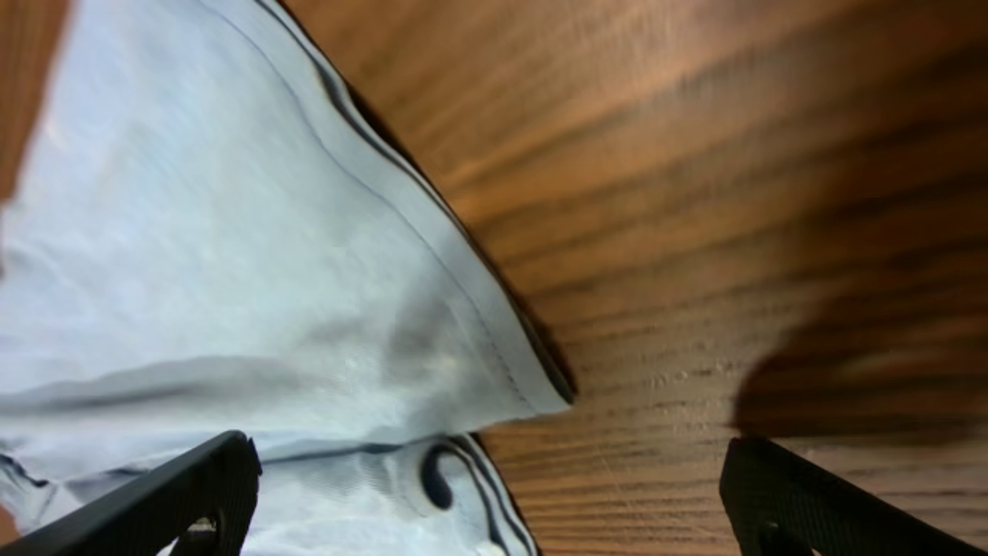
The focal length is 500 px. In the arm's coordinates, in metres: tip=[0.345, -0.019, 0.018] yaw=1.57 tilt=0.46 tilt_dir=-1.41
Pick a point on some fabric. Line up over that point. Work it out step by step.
Fabric: pixel (252, 291)
Where the gripper would land: (543, 372)
Offset right in the image ≈ -0.099 m
Offset up in the image ≈ -0.005 m, after correcting for the viewing angle (in raw pixels, the point is above the landing spot)
Image right, in the arm's axes = (cos(yaw), sin(yaw)) = (cos(1.57), sin(1.57)) = (0.001, 1.000)
Image up, in the arm's axes = (-sin(yaw), cos(yaw)) = (-1.000, 0.001)
Move = offset right * image right + offset up * image up = -0.099 * (0.001, 1.000) + (-0.005) * (-1.000, 0.001) = (0.005, -0.099) m
New position = tip + move = (0.345, -0.019) + (0.005, -0.099) = (0.350, -0.118) m
Distance to move = sqrt(0.005^2 + (-0.099)^2) = 0.099 m
Lined up to begin with (within 0.02 m)? 0.099 >= 0.02, so no
